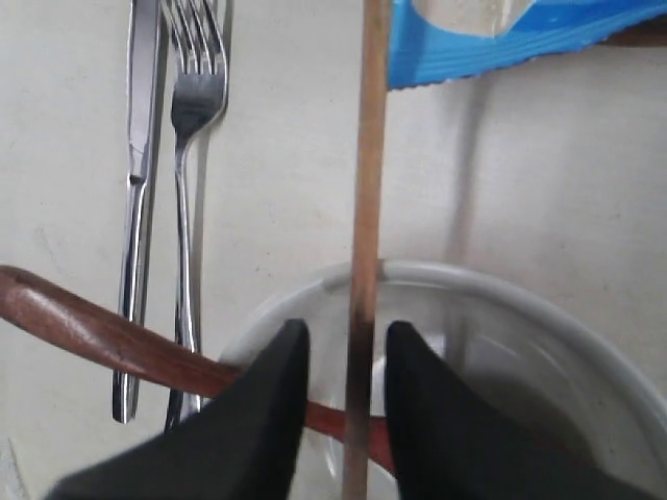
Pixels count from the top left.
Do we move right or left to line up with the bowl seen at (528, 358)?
right
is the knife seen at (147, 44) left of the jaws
Yes.
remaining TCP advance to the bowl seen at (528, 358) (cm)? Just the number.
3
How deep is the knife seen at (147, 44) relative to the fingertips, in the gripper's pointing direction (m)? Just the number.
0.13
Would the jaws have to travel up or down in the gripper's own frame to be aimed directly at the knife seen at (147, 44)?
up
